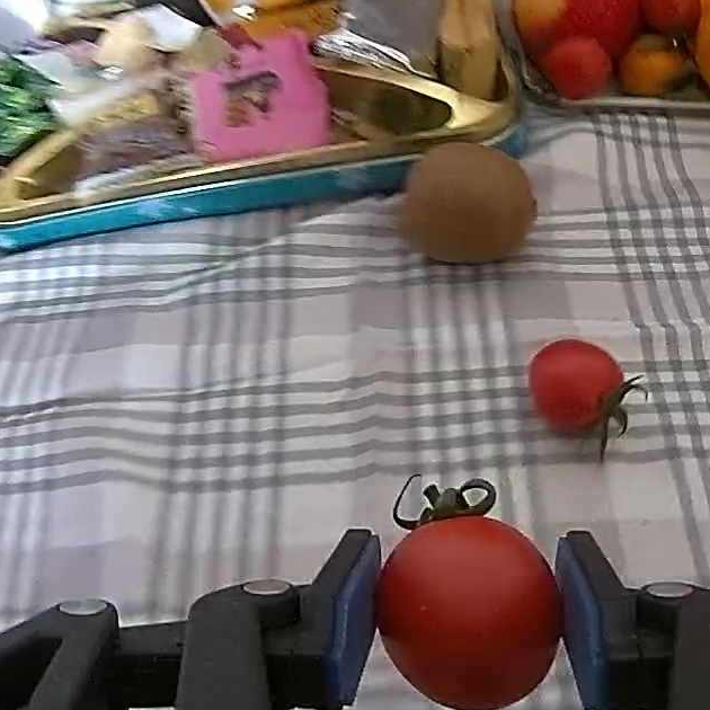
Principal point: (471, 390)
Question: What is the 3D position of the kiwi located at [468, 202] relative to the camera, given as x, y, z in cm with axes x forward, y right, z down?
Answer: (35.2, -0.3, -6.5)

